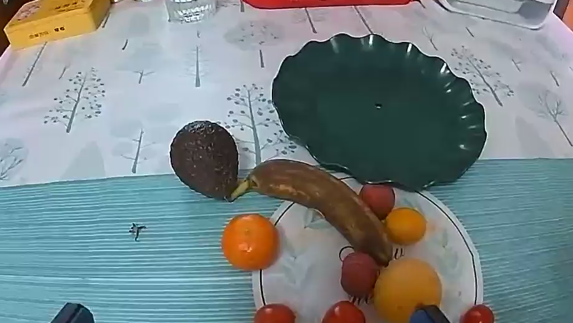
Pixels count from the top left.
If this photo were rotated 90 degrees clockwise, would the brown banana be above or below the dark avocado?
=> below
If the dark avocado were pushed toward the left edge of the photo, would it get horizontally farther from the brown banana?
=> yes
